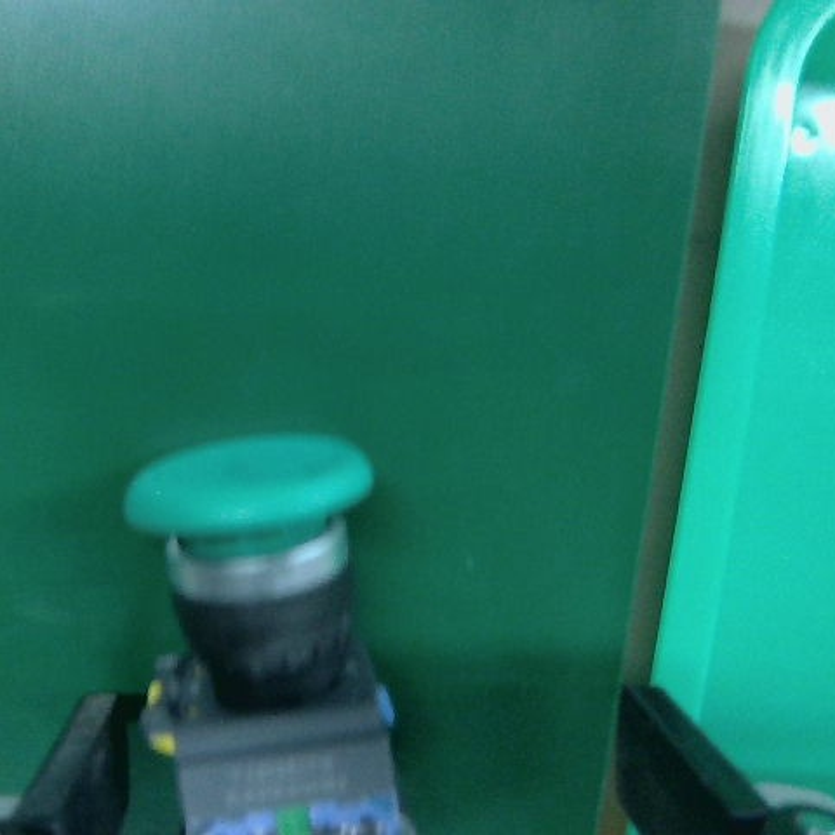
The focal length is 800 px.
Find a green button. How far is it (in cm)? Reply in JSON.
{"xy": [260, 494], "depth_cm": 12.2}
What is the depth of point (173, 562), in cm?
12.6
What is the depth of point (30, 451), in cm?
13.4
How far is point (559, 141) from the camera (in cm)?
13.7
